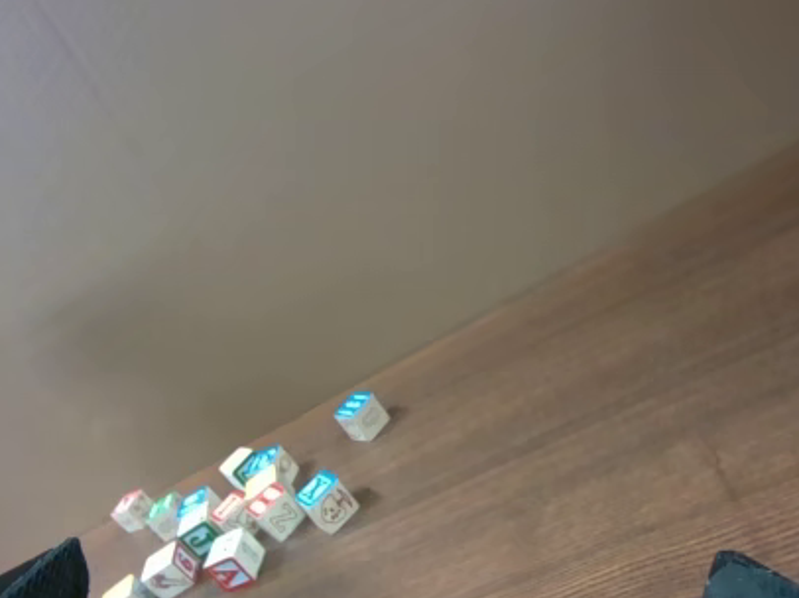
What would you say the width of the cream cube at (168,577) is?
4.1 cm.
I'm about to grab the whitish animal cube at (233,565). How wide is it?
4.2 cm.
